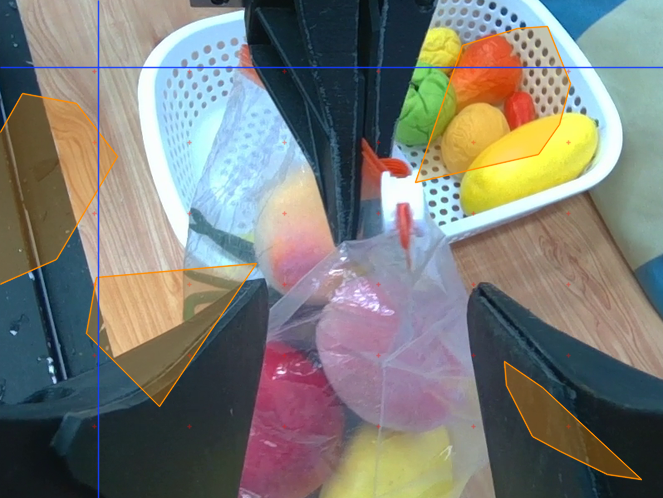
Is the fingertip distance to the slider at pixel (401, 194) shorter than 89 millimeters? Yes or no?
yes
